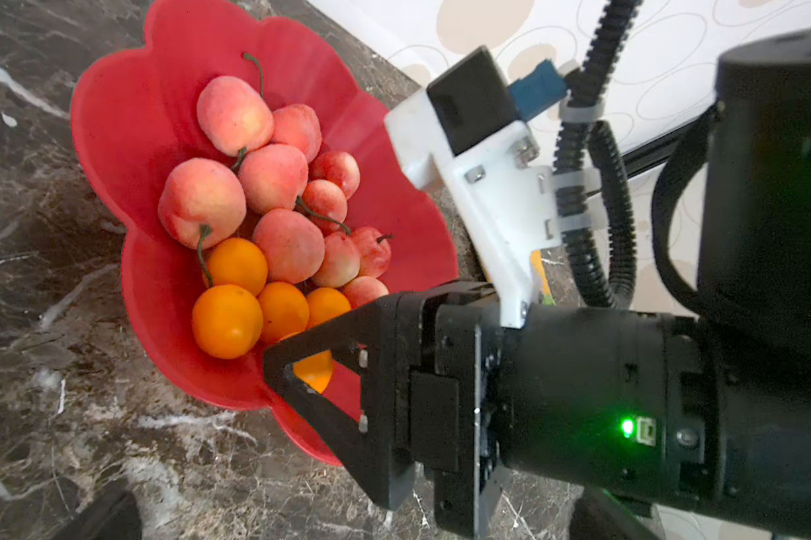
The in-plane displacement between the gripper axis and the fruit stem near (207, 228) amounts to 2.8 inches to the left and 0.2 inches up.
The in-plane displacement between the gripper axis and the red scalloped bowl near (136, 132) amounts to 4.0 inches to the left and 1.8 inches up.
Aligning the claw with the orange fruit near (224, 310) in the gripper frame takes 2.3 inches to the left and 0.8 inches down.
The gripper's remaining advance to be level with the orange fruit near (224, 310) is 4.2 inches.
